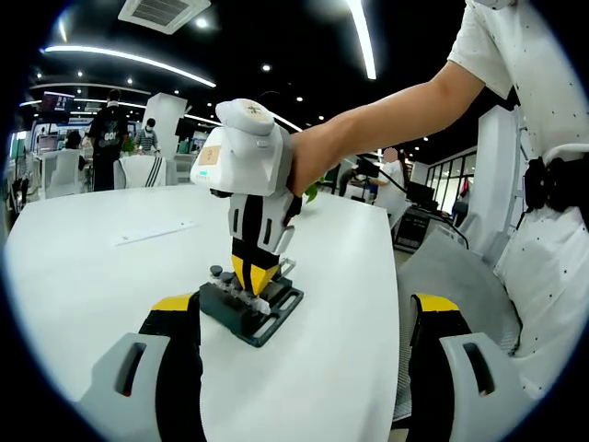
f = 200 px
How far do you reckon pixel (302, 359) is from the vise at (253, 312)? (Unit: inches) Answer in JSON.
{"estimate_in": 3.5}
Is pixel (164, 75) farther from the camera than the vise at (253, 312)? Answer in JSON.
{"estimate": true}
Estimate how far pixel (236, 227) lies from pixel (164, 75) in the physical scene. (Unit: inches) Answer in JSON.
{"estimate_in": 199.0}
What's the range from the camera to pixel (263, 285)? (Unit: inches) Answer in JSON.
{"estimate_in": 8.4}
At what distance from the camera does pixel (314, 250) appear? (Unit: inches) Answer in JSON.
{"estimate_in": 22.1}
